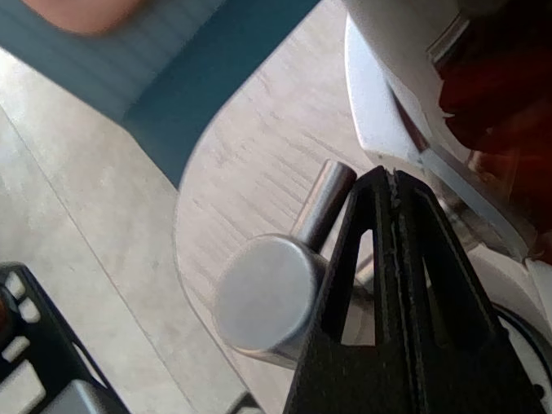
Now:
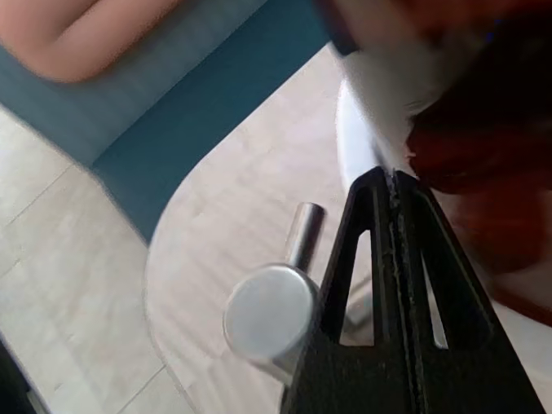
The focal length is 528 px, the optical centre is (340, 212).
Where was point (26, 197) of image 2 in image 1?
[67, 154]
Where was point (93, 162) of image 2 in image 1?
[123, 115]
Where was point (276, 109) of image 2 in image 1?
[297, 48]
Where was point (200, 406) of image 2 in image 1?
[236, 360]
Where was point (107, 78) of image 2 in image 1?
[128, 28]
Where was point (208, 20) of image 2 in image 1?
out of view
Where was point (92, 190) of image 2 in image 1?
[128, 143]
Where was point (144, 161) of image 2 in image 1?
[173, 112]
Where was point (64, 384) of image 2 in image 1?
[119, 331]
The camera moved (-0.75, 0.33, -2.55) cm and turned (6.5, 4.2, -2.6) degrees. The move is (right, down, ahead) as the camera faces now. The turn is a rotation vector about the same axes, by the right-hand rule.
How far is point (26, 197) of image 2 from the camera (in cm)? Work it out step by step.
Match in image 1: (67, 154)
Lens distortion: small
Without the rotation = (67, 154) rotated by (-6.5, -4.2, 2.6) degrees = (20, 199)
Parallax in x = 20 - 26 = -6 px, too small to triangulate
Depth by eye ≈ 198.8 cm
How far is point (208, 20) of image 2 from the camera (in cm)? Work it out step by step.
Match in image 1: out of view, so can't triangulate
Depth by eye ≈ 111.2 cm
